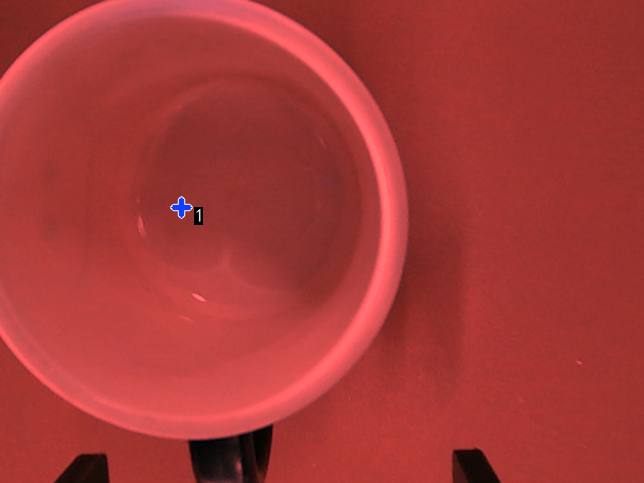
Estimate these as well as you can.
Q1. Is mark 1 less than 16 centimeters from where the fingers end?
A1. yes

